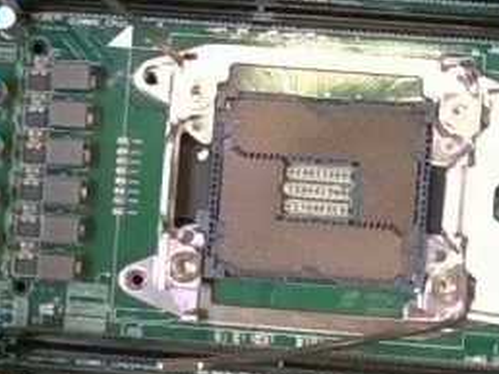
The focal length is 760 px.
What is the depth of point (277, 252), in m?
0.208
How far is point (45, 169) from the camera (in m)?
0.212
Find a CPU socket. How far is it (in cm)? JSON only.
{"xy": [343, 171], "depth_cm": 20.8}
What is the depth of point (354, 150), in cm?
20.8
